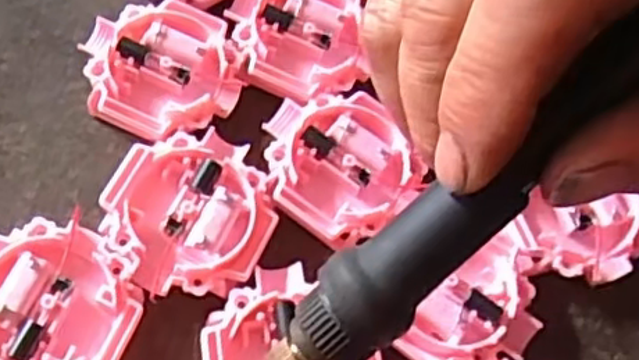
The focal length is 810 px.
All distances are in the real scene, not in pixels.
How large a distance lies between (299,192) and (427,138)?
0.094 meters

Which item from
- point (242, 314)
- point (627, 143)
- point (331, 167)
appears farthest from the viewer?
point (331, 167)

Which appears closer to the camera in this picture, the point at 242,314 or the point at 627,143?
the point at 627,143

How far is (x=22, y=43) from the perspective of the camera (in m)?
0.281

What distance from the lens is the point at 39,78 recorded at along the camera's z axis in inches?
10.89

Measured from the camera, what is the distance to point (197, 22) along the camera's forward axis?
283 millimetres

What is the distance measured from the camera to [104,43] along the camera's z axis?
275 mm

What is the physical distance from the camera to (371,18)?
0.188 metres

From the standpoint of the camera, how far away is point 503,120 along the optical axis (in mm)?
156

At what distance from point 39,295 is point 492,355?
0.137 m

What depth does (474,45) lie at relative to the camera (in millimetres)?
154

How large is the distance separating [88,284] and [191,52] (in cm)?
8.6

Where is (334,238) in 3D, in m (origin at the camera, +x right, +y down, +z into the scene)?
(0.004, 0.019, 0.265)

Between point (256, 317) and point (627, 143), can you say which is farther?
point (256, 317)

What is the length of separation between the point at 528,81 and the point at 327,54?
14.7 cm

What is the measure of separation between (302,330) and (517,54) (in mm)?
78

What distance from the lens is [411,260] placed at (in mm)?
177

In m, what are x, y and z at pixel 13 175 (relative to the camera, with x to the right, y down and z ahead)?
(-0.102, -0.001, 0.261)

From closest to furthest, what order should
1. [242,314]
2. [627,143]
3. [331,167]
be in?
[627,143] → [242,314] → [331,167]

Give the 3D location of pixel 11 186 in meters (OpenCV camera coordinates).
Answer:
(-0.101, 0.002, 0.259)

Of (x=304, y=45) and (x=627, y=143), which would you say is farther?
(x=304, y=45)

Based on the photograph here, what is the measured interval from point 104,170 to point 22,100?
39 mm

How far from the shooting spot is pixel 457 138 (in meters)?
0.162
